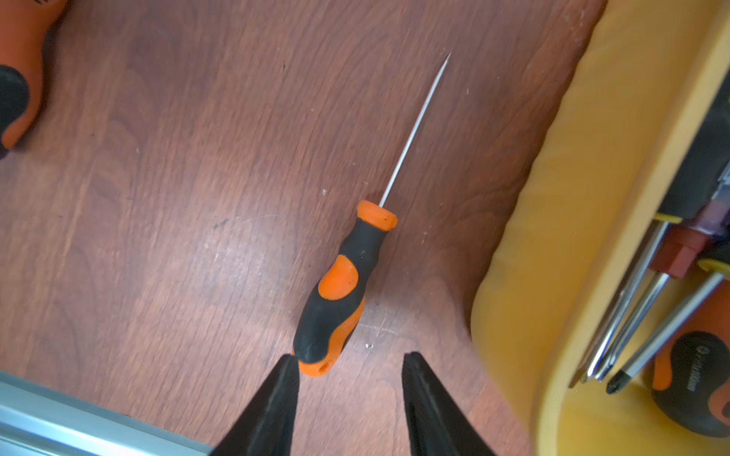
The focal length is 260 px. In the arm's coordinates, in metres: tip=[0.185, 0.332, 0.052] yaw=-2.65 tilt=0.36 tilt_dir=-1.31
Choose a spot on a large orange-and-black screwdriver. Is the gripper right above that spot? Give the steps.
Large orange-and-black screwdriver: pixel (333, 307)
Going straight down, the gripper lands at: (350, 331)
Error right in the picture ≈ -0.008 m
Error up in the picture ≈ 0.012 m
Picture right, in the arm's axes = (cos(yaw), sin(yaw)) = (cos(-2.65), sin(-2.65)) = (-0.882, -0.472)
Picture up, in the arm's axes = (-sin(yaw), cos(yaw)) = (0.472, -0.882)
Move = error right × picture right + error up × picture up = -0.008 × (-0.882, -0.472) + 0.012 × (0.472, -0.882) = (0.013, -0.007) m
Goal = tip + move = (0.185, 0.332) + (0.013, -0.007) = (0.198, 0.325) m
Distance to move = √(0.013² + (-0.007)²) = 0.015 m
Lined up (within 0.02 m)? 0.015 < 0.02, so yes
